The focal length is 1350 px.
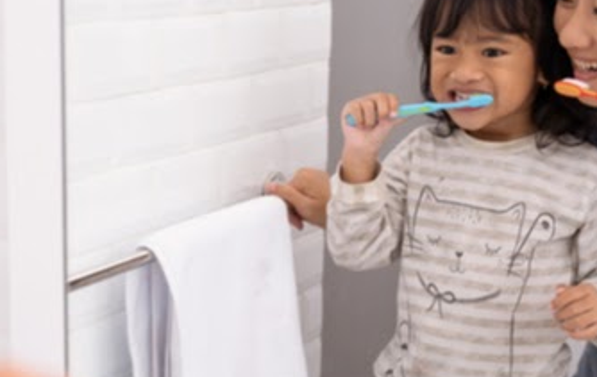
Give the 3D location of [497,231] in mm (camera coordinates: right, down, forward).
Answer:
(142, 31, 960)

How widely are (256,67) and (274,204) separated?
11 cm

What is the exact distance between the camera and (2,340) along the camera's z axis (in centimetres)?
117

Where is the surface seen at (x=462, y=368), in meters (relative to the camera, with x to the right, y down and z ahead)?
(0.12, 0.13, 0.98)

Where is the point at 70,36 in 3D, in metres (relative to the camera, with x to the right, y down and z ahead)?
(-0.18, -0.12, 1.09)

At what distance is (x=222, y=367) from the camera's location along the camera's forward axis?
1.09m

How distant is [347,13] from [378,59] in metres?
0.04

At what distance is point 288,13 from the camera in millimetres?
1025

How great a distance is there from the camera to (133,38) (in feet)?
3.60

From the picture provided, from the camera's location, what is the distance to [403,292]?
1.00m

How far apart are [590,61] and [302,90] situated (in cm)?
22

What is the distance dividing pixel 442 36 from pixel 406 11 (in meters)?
0.03

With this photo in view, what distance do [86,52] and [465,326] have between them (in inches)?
15.0

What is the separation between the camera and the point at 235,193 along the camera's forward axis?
42.6 inches

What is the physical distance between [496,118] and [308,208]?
0.55ft

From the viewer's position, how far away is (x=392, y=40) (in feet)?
3.21

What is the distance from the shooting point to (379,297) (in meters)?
1.01

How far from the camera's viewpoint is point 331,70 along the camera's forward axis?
1.01 metres
